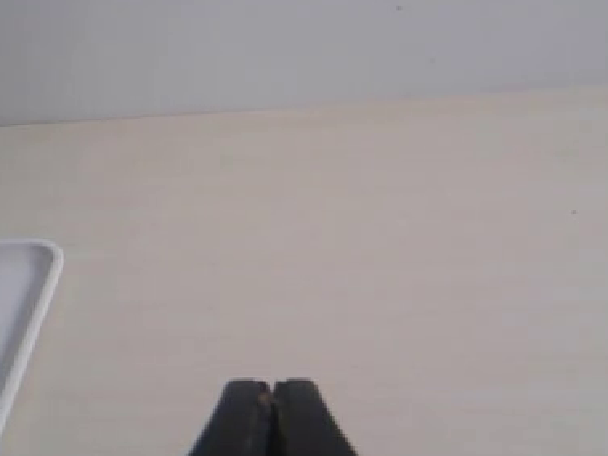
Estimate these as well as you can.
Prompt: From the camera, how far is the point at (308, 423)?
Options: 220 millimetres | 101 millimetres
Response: 101 millimetres

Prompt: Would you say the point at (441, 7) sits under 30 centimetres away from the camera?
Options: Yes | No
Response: No

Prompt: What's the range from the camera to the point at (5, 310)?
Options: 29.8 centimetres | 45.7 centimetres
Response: 45.7 centimetres

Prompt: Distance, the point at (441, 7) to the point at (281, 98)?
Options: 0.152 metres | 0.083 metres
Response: 0.152 metres

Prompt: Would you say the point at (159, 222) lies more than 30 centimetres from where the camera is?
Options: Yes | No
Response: Yes

